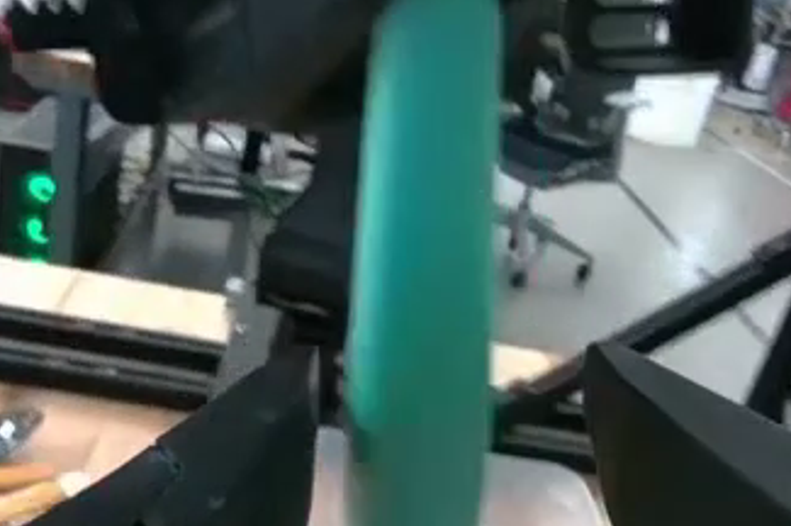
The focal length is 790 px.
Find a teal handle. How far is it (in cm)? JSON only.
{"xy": [412, 239], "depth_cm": 8.8}
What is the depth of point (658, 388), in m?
0.089
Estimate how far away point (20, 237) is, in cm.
208.6
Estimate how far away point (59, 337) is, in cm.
61.6
